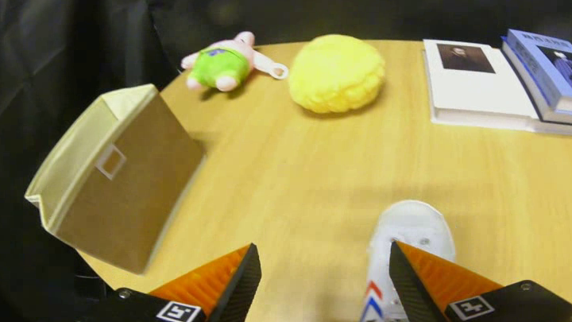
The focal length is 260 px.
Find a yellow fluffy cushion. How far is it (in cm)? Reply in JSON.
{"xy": [338, 70], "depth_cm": 35.8}
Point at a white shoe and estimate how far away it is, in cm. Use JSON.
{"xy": [412, 223], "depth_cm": 23.5}
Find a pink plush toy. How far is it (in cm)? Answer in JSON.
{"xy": [225, 62], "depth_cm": 49.8}
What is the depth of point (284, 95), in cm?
49.6
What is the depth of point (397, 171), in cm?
32.7
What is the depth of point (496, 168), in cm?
29.3
